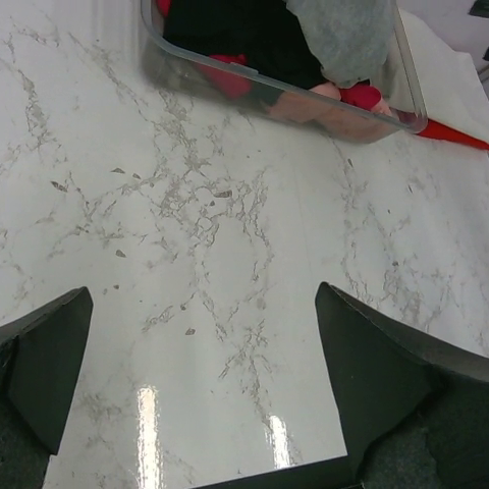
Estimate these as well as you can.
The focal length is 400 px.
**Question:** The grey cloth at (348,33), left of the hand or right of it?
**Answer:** Right

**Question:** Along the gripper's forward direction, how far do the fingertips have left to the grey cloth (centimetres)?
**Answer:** 38.6 centimetres

